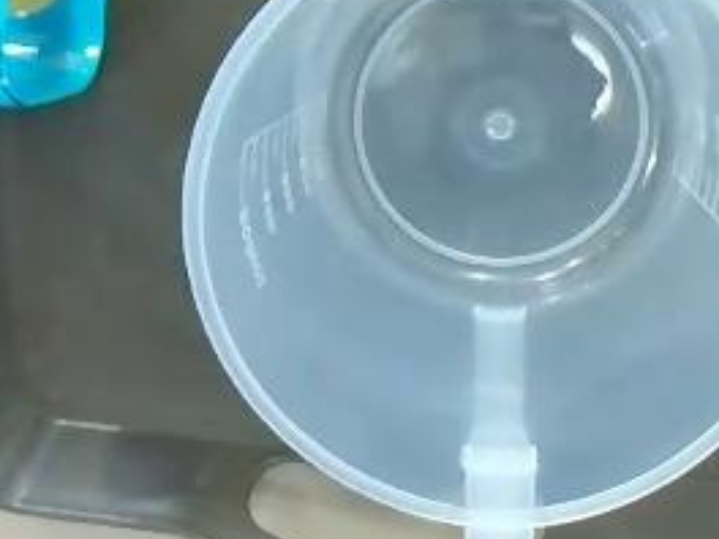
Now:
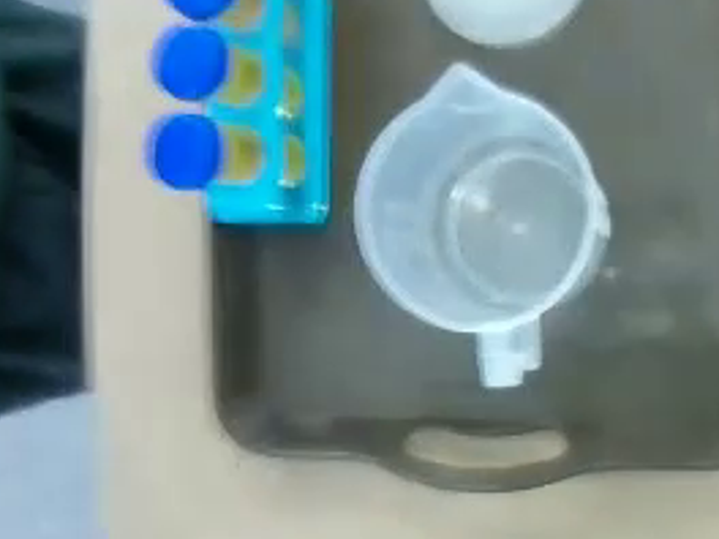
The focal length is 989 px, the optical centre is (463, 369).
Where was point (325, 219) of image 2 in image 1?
[95, 75]
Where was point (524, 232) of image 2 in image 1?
[513, 135]
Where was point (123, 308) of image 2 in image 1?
out of view
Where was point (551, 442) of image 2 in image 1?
hidden
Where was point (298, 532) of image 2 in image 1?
out of view
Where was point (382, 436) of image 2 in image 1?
[209, 483]
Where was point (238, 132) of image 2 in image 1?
out of view
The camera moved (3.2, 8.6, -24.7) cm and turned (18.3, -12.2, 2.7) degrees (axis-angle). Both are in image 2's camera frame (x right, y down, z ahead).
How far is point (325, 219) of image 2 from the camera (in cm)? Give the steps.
Same point in image 1: (95, 75)
Lens distortion: too large to triangulate
Depth ~ 51.2 cm
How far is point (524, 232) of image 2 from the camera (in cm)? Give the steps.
Same point in image 1: (513, 135)
Lens distortion: small
Without the rotation = (513, 135) rotated by (-18.3, 12.2, -2.7) degrees = (724, 447)
Shift in y = 447 - 232 = 215 px
Pixels from centre = 447 - 369 = 78 px
Depth = (focal length * move down - pixels from centre * move ahead) / shift = (989 * 8.6 - 78 * (-24.7)) / 215 = (8505.4 - (-1926.6)) / 215 = 10432 / 215 = 48.5 cm
